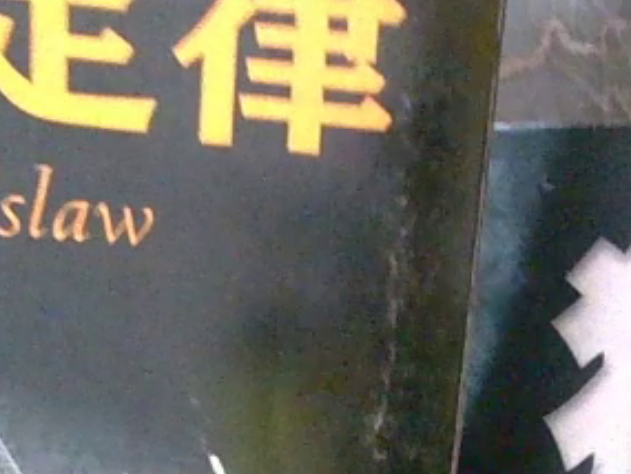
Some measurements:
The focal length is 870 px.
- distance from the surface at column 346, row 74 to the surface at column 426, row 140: 1.3 centimeters
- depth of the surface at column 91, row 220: 11.4 centimeters
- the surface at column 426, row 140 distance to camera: 11.3 centimeters
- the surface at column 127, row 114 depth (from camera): 11.3 centimeters
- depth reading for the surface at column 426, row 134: 11.3 centimeters
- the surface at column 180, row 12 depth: 11.2 centimeters
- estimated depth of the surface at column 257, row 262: 11.3 centimeters
